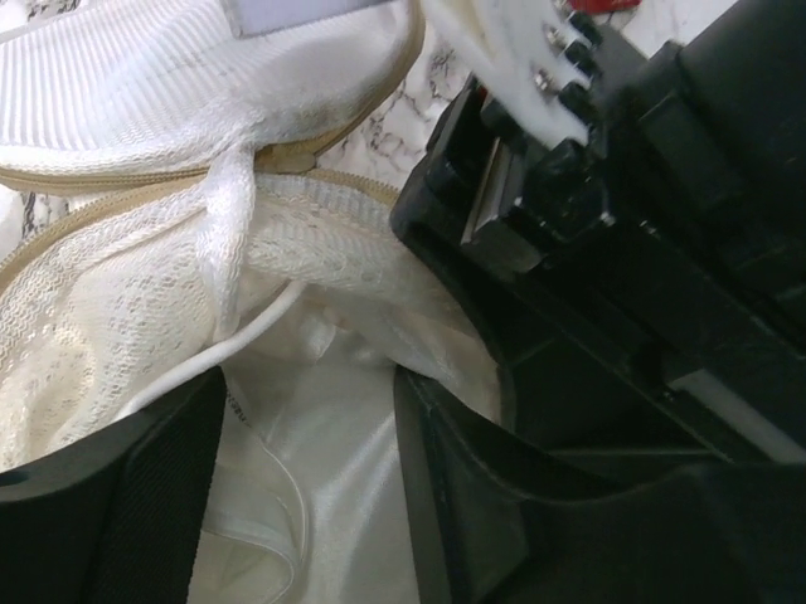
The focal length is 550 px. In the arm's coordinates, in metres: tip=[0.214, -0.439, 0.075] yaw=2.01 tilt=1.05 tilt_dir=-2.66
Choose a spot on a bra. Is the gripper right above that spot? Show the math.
Bra: at (338, 466)
Where the gripper would land: (308, 376)
Gap right in the picture ≈ 0.007 m
Gap up in the picture ≈ -0.024 m
Picture right, in the arm's axes = (cos(yaw), sin(yaw)) = (cos(2.01), sin(2.01)) = (-0.425, 0.905)
Picture up, in the arm's axes = (-sin(yaw), cos(yaw)) = (-0.905, -0.425)
Move = gap right × picture right + gap up × picture up = 0.007 × (-0.425, 0.905) + (-0.024) × (-0.905, -0.425) = (0.019, 0.017) m
New position = tip + move = (0.214, -0.439) + (0.019, 0.017) = (0.233, -0.422) m
Distance to move = √(0.019² + 0.017²) = 0.025 m
Lined up (within 0.02 m)? 0.025 ≥ 0.02, so no
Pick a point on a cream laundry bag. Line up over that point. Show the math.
Cream laundry bag: at (86, 315)
Where the gripper would land: (308, 376)
Gap right in the picture ≈ -0.046 m
Gap up in the picture ≈ 0.012 m
Picture right, in the arm's axes = (cos(yaw), sin(yaw)) = (cos(2.01), sin(2.01)) = (-0.425, 0.905)
Picture up, in the arm's axes = (-sin(yaw), cos(yaw)) = (-0.905, -0.425)
Move = gap right × picture right + gap up × picture up = -0.046 × (-0.425, 0.905) + 0.012 × (-0.905, -0.425) = (0.009, -0.047) m
New position = tip + move = (0.214, -0.439) + (0.009, -0.047) = (0.223, -0.486) m
Distance to move = √(0.009² + (-0.047)²) = 0.048 m
Lined up before moving (within 0.02 m)? 0.048 ≥ 0.02, so no
